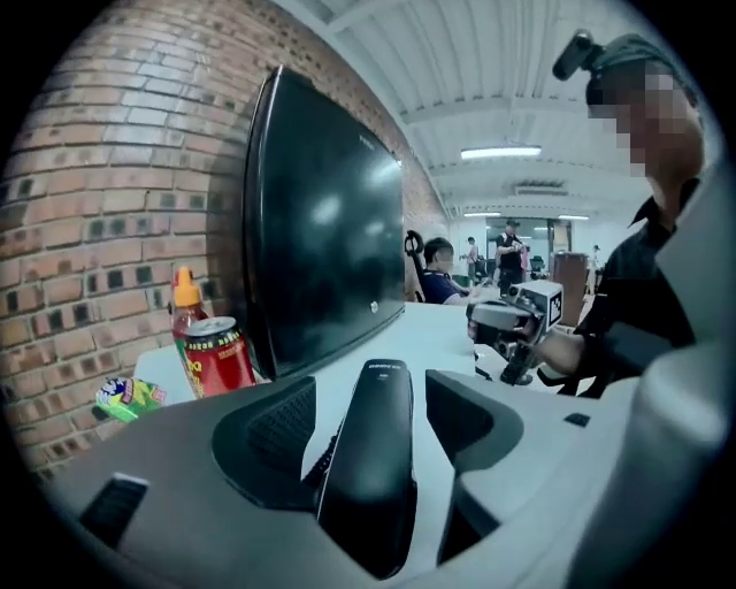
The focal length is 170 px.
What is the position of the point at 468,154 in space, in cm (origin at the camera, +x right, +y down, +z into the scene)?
(146.9, -206.9, 199.3)

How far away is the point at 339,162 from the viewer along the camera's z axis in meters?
0.246

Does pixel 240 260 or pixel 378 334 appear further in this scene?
pixel 378 334

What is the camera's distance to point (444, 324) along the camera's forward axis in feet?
1.451

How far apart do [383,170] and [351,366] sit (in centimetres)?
43.0

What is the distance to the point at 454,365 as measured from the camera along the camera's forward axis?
265 millimetres

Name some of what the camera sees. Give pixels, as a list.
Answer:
- handset [374,459]

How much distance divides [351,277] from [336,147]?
22.4cm

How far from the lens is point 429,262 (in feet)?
3.710

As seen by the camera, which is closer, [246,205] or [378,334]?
[246,205]

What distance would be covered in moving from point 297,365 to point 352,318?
125mm

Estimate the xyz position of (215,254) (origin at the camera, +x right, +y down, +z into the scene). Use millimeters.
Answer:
(-322, -78, 286)

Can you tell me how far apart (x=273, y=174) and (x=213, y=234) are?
0.252 meters

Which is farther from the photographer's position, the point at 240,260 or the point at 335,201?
the point at 335,201

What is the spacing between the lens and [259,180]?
0.156 metres

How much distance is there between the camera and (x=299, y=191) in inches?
7.73

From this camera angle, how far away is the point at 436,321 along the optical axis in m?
0.468

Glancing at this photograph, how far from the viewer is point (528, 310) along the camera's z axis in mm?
218
